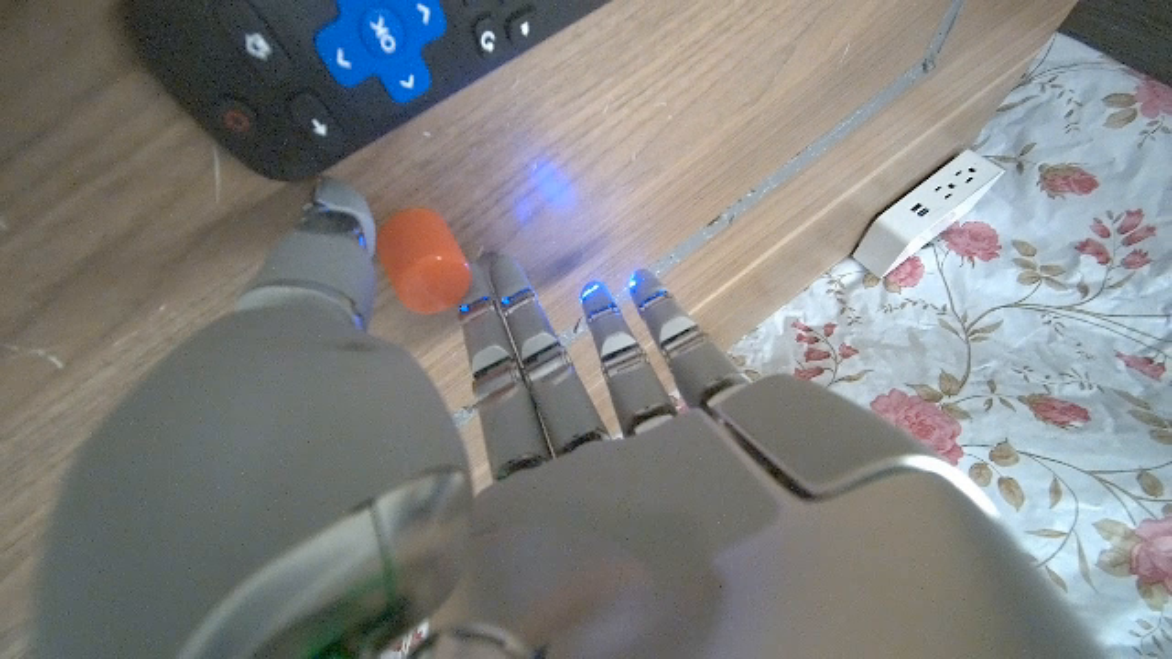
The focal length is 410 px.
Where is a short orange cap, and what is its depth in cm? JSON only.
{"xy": [425, 260], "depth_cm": 13.5}
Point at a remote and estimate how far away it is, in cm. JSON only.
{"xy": [348, 54], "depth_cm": 8.9}
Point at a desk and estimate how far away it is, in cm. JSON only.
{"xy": [788, 127], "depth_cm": 23.9}
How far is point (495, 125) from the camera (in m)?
0.141
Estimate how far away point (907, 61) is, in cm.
26.1
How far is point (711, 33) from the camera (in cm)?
16.4
